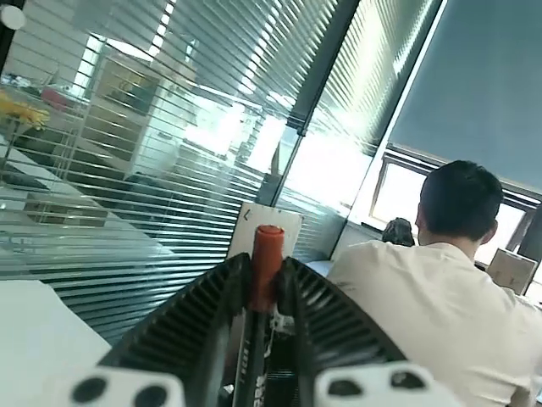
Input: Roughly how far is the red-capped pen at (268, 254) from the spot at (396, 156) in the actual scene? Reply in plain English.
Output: Taking depth into account, the red-capped pen at (268, 254) and the spot at (396, 156) are 199.1 cm apart.
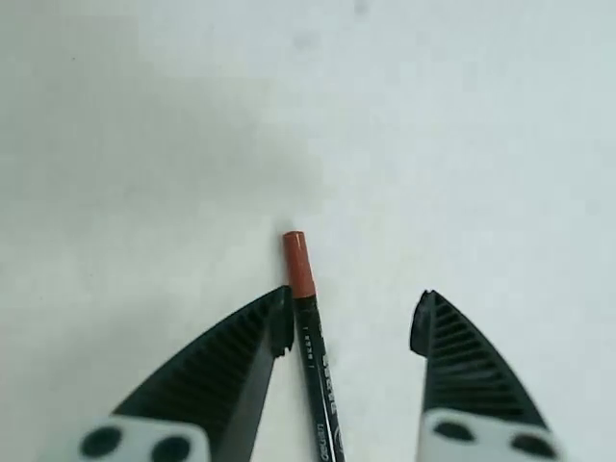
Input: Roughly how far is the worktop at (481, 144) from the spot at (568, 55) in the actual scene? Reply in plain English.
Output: Taking depth into account, the worktop at (481, 144) and the spot at (568, 55) are 6.9 cm apart.
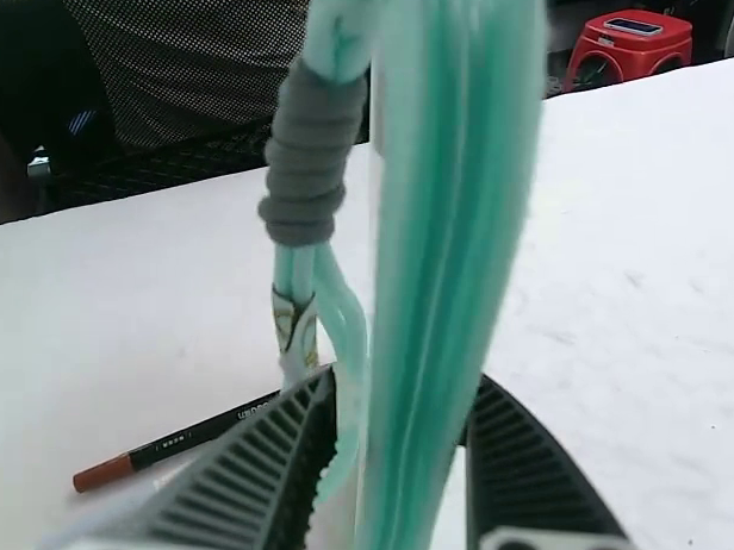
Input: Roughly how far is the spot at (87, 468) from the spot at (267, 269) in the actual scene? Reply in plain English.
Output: Taking depth into account, the spot at (87, 468) and the spot at (267, 269) are 15.8 cm apart.
